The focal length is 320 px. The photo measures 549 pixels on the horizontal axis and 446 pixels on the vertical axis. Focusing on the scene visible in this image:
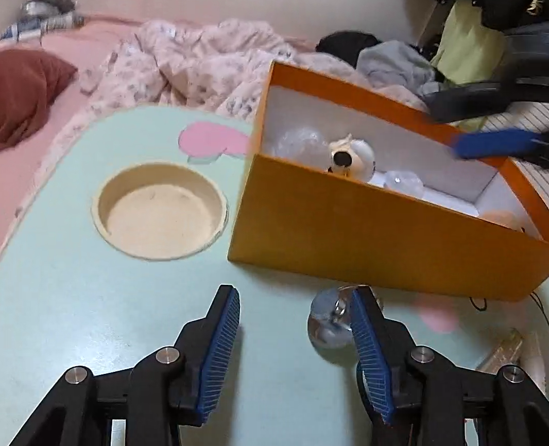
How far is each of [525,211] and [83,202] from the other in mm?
334

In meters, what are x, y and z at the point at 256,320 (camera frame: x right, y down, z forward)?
(-0.009, 0.045, 0.144)

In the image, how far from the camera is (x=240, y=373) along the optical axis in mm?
122

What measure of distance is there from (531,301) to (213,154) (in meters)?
0.304

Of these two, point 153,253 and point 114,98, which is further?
point 114,98

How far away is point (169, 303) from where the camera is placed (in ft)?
0.448

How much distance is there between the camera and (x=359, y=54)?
1.137 m

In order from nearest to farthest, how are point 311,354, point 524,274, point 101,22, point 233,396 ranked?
point 233,396 → point 311,354 → point 524,274 → point 101,22

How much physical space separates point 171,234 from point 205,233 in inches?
0.76

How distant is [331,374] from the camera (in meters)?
0.132

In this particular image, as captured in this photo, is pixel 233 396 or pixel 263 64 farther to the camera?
pixel 263 64

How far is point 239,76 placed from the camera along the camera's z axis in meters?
0.608

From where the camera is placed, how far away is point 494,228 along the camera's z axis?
14.8 cm

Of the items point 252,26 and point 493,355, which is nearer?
point 493,355

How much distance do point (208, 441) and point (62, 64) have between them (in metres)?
0.901

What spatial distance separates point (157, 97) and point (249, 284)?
656 millimetres

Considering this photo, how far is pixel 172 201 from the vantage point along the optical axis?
0.194 meters

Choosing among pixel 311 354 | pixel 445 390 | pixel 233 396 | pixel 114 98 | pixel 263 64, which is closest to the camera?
pixel 445 390

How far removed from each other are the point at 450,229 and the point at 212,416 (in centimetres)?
14.4

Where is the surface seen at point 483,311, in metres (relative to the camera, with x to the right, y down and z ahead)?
(0.151, 0.066, 0.188)

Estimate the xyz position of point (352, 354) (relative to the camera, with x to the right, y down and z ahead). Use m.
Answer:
(0.037, 0.064, 0.143)

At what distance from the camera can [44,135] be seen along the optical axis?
534 mm

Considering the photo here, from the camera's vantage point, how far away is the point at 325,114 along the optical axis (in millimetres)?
236
